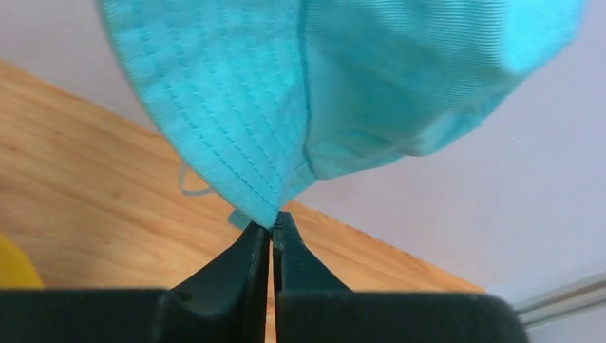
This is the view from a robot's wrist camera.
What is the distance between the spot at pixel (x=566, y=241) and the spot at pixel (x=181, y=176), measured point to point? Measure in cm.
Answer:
The distance is about 48.9cm.
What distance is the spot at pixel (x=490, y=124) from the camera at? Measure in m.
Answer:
0.412m.
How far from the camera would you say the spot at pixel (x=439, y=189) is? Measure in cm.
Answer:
Its depth is about 49.0cm.
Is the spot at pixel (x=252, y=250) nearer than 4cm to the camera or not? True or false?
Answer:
False.
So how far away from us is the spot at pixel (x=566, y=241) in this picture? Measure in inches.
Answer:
Roughly 20.9in.
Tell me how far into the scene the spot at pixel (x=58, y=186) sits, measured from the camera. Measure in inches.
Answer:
Roughly 15.3in from the viewpoint.
